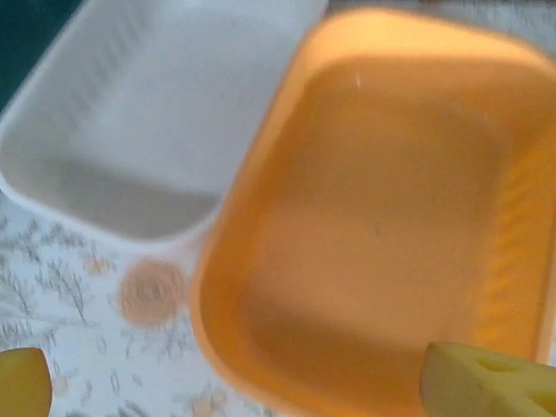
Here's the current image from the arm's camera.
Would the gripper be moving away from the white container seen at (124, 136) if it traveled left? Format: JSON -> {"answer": false}
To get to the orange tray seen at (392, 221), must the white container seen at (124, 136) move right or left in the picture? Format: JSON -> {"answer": "right"}
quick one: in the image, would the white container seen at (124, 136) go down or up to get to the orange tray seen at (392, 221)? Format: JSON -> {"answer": "down"}
